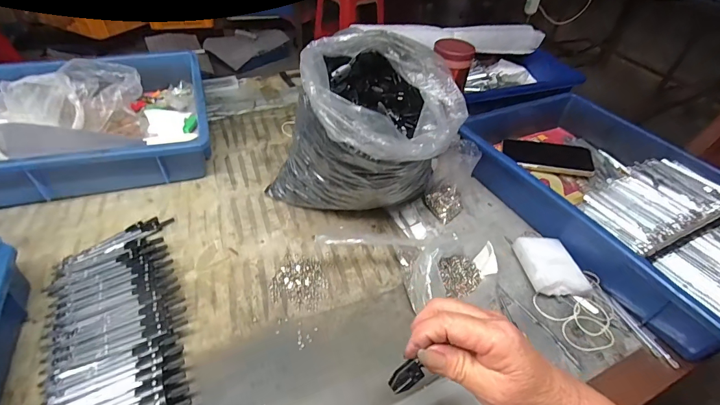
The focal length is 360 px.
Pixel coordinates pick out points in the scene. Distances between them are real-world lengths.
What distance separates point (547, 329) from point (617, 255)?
0.383 ft

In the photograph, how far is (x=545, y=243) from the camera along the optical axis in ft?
1.548

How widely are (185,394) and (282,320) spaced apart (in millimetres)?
112

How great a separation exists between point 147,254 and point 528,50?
808 millimetres

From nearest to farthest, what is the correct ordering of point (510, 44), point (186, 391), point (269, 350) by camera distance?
point (186, 391)
point (269, 350)
point (510, 44)

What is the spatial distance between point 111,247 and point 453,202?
0.454 metres

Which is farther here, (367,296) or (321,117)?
(367,296)

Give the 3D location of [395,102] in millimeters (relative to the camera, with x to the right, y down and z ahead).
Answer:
(44, -125, 457)

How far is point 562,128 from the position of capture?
0.707 m

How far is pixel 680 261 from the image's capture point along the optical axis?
42.6cm

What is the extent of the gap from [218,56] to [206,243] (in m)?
1.727

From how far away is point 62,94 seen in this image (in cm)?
51.7

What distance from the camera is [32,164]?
1.447 ft

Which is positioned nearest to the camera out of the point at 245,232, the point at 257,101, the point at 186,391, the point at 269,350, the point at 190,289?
the point at 186,391

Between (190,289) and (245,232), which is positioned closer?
(190,289)

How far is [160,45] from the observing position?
6.161 ft

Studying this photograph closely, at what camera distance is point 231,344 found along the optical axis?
15.06 inches

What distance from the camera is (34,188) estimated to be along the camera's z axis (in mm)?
464

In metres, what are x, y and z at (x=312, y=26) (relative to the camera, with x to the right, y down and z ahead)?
(-0.265, -0.992, 2.053)

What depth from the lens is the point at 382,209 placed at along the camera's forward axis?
537 millimetres

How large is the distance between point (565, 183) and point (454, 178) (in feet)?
0.694

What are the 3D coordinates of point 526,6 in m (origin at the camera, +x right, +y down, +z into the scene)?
(0.777, -0.913, 1.702)

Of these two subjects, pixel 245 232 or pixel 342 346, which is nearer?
pixel 342 346
